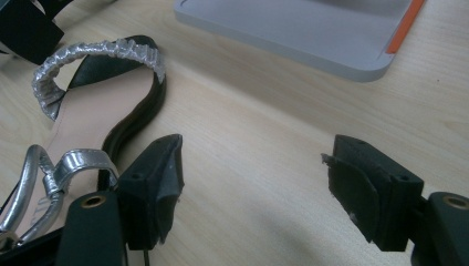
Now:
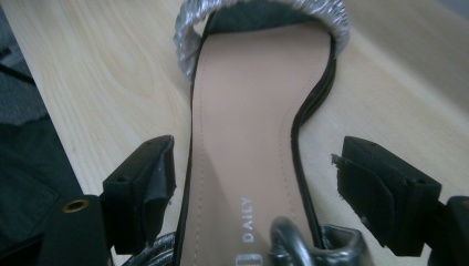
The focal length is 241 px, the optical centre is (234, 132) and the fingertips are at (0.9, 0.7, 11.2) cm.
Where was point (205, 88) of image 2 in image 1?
[63, 121]
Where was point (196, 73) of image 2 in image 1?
[58, 114]
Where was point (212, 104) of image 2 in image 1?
[67, 130]
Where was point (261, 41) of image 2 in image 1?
[109, 84]
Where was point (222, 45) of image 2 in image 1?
[79, 93]
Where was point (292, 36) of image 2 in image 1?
[130, 76]
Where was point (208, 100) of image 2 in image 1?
[64, 128]
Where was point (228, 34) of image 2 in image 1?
[85, 86]
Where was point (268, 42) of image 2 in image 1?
[114, 84]
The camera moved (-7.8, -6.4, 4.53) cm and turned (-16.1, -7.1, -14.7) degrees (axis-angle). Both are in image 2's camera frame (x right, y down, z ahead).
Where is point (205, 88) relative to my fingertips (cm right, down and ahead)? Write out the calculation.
Match in image 1: (63, 121)
Lens distortion: small
Without the rotation = (63, 121) rotated by (16.1, 7.1, 14.7) degrees = (110, 14)
Disparity in x = 110 - 205 = -95 px
Pixels from centre = 110 - 234 = -124 px
Depth = (focal length * move right - pixels from centre * move ahead) / disparity = (241 * (-7.8) - (-124) * 4.53) / (-95) = (-1879.8 - (-561.72)) / (-95) = -1318.08 / (-95) = 13.9 cm
Right of the camera = (x - centre x) * depth / focal length = (205 - 234) * 13.9 / 241 = -1.7 cm
Down from the camera = (y - centre y) * depth / focal length = (88 - 132) * 13.9 / 241 = -2.5 cm
From the fingertips = (right, down, depth) - fingertips = (-1.7, -2.5, 13.9) - (0.9, 0.7, 11.2) = (-2.6, -3.2, 2.7) cm
If I closed now, would that point be between the fingertips? no
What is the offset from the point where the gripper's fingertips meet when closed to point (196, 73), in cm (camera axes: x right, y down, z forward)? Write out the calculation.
Match in image 1: (58, 114)
Lens distortion: small
Without the rotation = (58, 114) rotated by (16.1, 7.1, 14.7) degrees = (106, 5)
Disparity in x = 106 - 196 = -90 px
Pixels from centre = 106 - 234 = -128 px
Depth = (focal length * move right - pixels from centre * move ahead) / disparity = (241 * (-7.8) - (-128) * 4.53) / (-90) = (-1879.8 - (-579.84)) / (-90) = -1299.96 / (-90) = 14.4 cm
Right of the camera = (x - centre x) * depth / focal length = (196 - 234) * 14.4 / 241 = -2.3 cm
Down from the camera = (y - centre y) * depth / focal length = (73 - 132) * 14.4 / 241 = -3.5 cm
From the fingertips = (right, down, depth) - fingertips = (-2.3, -3.5, 14.4) - (0.9, 0.7, 11.2) = (-3.2, -4.2, 3.2) cm
If I closed now, would that point be between the fingertips? no
